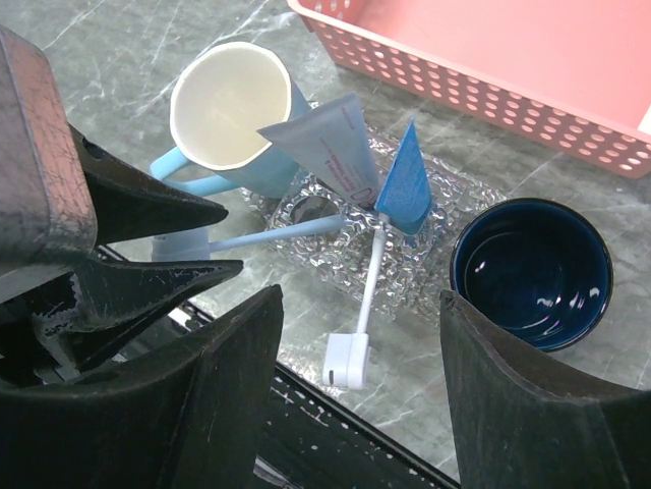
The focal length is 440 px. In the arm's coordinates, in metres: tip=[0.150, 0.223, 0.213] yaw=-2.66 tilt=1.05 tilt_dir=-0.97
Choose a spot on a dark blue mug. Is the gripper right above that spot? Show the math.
Dark blue mug: at (532, 270)
Where the gripper would land: (423, 307)
Offset right in the picture: about 0.082 m
Offset up in the picture: about 0.027 m
Picture right, in the arm's axes = (cos(yaw), sin(yaw)) = (cos(-2.66), sin(-2.66)) = (-0.886, -0.463)
Picture up, in the arm's axes = (-sin(yaw), cos(yaw)) = (0.463, -0.886)
Move = offset right * picture right + offset up * picture up = 0.082 * (-0.886, -0.463) + 0.027 * (0.463, -0.886) = (-0.060, -0.062) m
New position = tip + move = (0.150, 0.223) + (-0.060, -0.062) = (0.090, 0.161) m
Distance to move = sqrt((-0.060)^2 + (-0.062)^2) = 0.086 m
Lined up (within 0.02 m)? 0.086 >= 0.02, so no
